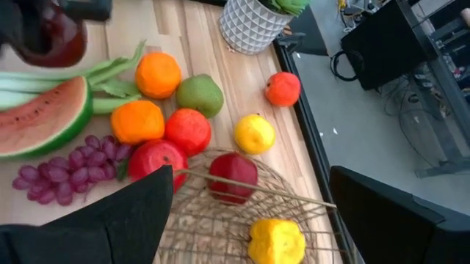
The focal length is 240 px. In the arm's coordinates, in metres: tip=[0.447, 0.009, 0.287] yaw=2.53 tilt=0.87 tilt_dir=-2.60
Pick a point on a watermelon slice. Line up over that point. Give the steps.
Watermelon slice: at (41, 125)
Spot straight below the gripper: (156, 217)
Gap right in the image ≈ -0.156 m
Gap up in the image ≈ 0.097 m
Image right, in the arm's axes = (cos(yaw), sin(yaw)) = (cos(2.53), sin(2.53)) = (-0.819, 0.574)
Image up, in the arm's axes = (-sin(yaw), cos(yaw)) = (-0.574, -0.819)
Move = gap right · image right + gap up · image up = -0.156 · (-0.819, 0.574) + 0.097 · (-0.574, -0.819) = (0.072, -0.169) m
Goal = tip + move = (0.447, 0.009) + (0.072, -0.169) = (0.519, -0.160) m
Length of the move = √(0.072² + (-0.169)²) = 0.184 m
Already lined up (within 0.02 m)? 0.184 ≥ 0.02, so no
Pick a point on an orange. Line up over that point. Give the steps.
Orange: at (158, 70)
Spot straight below the gripper: (156, 217)
Gap right in the image ≈ -0.033 m
Gap up in the image ≈ 0.210 m
Image right, in the arm's axes = (cos(yaw), sin(yaw)) = (cos(2.53), sin(2.53)) = (-0.819, 0.574)
Image up, in the arm's axes = (-sin(yaw), cos(yaw)) = (-0.574, -0.819)
Move = gap right · image right + gap up · image up = -0.033 · (-0.819, 0.574) + 0.210 · (-0.574, -0.819) = (-0.094, -0.191) m
Goal = tip + move = (0.447, 0.009) + (-0.094, -0.191) = (0.353, -0.182) m
Length of the move = √((-0.094)² + (-0.191)²) = 0.213 m
Already lined up (within 0.02 m)? 0.213 ≥ 0.02, so no
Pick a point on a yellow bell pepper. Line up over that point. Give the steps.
Yellow bell pepper: at (276, 246)
Spot straight below the gripper: (156, 217)
Gap right in the image ≈ 0.161 m
Gap up in the image ≈ -0.038 m
Image right, in the arm's axes = (cos(yaw), sin(yaw)) = (cos(2.53), sin(2.53)) = (-0.819, 0.574)
Image up, in the arm's axes = (-sin(yaw), cos(yaw)) = (-0.574, -0.819)
Move = gap right · image right + gap up · image up = 0.161 · (-0.819, 0.574) + (-0.038) · (-0.574, -0.819) = (-0.110, 0.124) m
Goal = tip + move = (0.447, 0.009) + (-0.110, 0.124) = (0.337, 0.133) m
Length of the move = √((-0.110)² + 0.124²) = 0.166 m
Already lined up (within 0.02 m)? 0.166 ≥ 0.02, so no
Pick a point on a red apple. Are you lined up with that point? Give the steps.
Red apple: at (232, 167)
Spot straight below the gripper: (156, 217)
Gap right in the image ≈ 0.089 m
Gap up in the image ≈ 0.068 m
Image right, in the arm's axes = (cos(yaw), sin(yaw)) = (cos(2.53), sin(2.53)) = (-0.819, 0.574)
Image up, in the arm's axes = (-sin(yaw), cos(yaw)) = (-0.574, -0.819)
Move = gap right · image right + gap up · image up = 0.089 · (-0.819, 0.574) + 0.068 · (-0.574, -0.819) = (-0.112, -0.005) m
Goal = tip + move = (0.447, 0.009) + (-0.112, -0.005) = (0.335, 0.004) m
Length of the move = √((-0.112)² + (-0.005)²) = 0.112 m
Lined up (within 0.02 m)? 0.112 ≥ 0.02, so no
